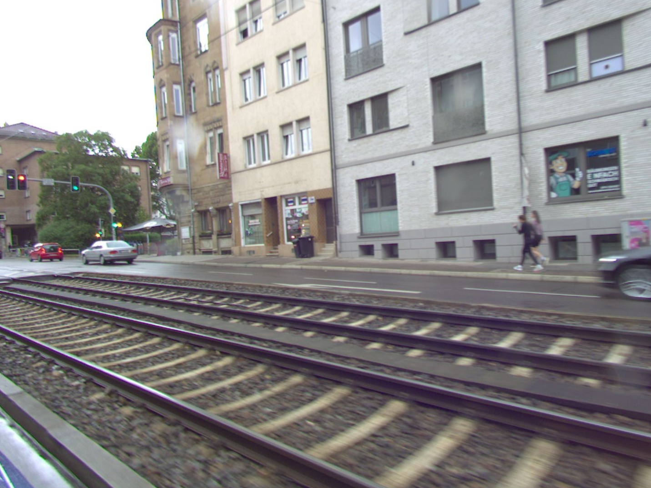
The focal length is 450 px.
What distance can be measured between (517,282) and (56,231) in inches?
2168

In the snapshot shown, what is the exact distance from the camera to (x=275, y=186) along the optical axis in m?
24.4

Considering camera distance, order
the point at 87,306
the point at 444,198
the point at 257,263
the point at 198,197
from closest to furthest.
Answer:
the point at 87,306 < the point at 444,198 < the point at 257,263 < the point at 198,197

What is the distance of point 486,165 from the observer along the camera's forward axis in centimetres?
1598

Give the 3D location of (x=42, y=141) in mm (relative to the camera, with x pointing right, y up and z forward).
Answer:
(-45777, 16190, 77074)

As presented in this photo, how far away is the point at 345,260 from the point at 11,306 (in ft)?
39.4

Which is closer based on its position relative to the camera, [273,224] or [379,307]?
[379,307]

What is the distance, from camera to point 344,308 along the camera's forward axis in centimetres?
869

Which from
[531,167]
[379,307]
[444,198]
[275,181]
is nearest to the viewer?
[379,307]

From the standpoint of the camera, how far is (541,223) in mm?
13631

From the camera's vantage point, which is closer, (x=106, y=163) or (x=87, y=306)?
(x=87, y=306)

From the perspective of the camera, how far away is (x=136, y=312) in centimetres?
928

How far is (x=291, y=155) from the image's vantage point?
23682mm

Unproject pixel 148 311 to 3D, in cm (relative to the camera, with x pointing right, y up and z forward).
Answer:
(-345, -129, 918)

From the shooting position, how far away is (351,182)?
20.4m

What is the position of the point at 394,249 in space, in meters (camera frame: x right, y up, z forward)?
(3.07, -0.24, 19.91)

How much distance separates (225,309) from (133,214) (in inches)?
2315

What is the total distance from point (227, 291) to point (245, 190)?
48.6 feet

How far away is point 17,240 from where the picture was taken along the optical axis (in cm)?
7504

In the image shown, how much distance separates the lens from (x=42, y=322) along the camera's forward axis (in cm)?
955

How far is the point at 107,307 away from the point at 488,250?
41.7ft

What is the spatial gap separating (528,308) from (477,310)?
2.63ft

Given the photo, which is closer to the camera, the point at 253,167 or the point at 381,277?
the point at 381,277
